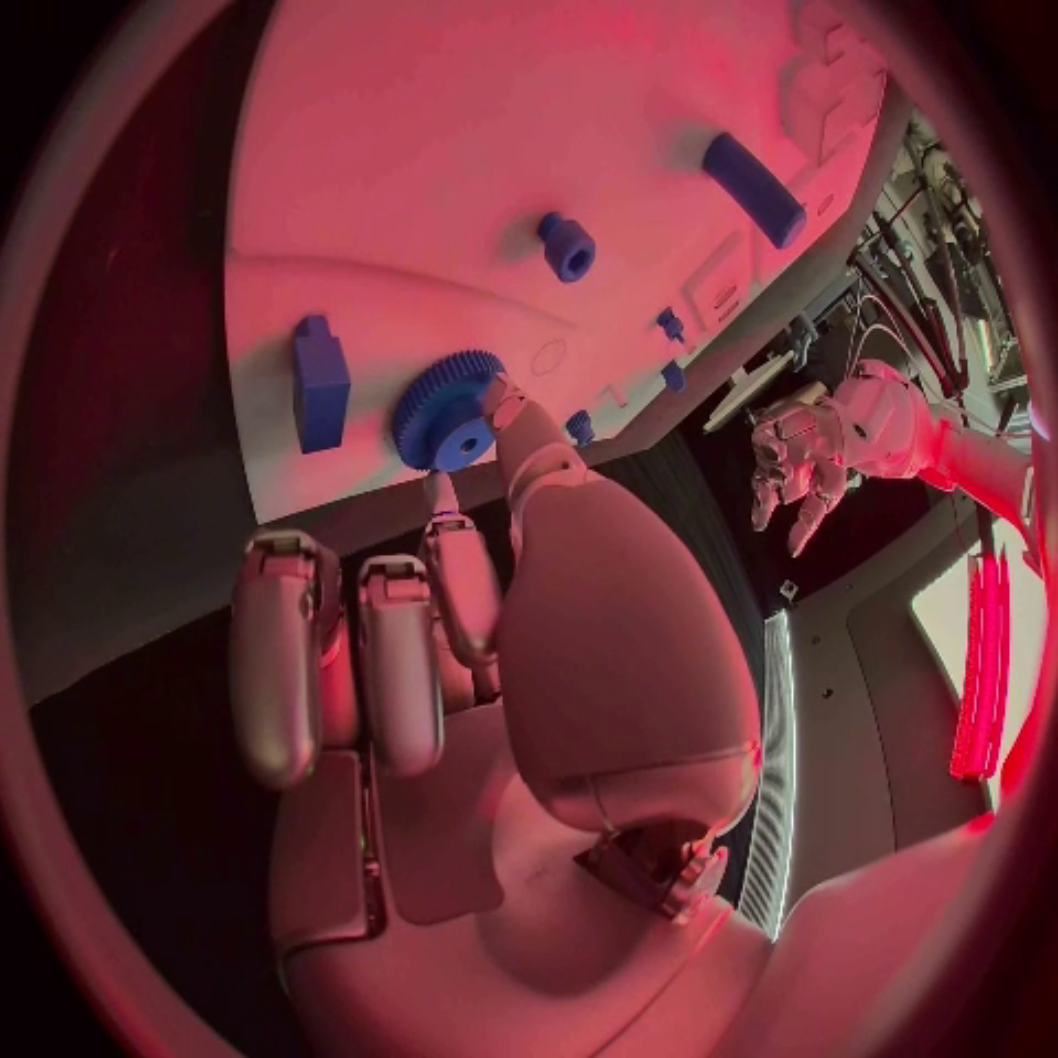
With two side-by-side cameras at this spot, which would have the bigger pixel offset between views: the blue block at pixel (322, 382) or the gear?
the blue block

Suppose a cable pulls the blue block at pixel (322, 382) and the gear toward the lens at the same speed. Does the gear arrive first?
no

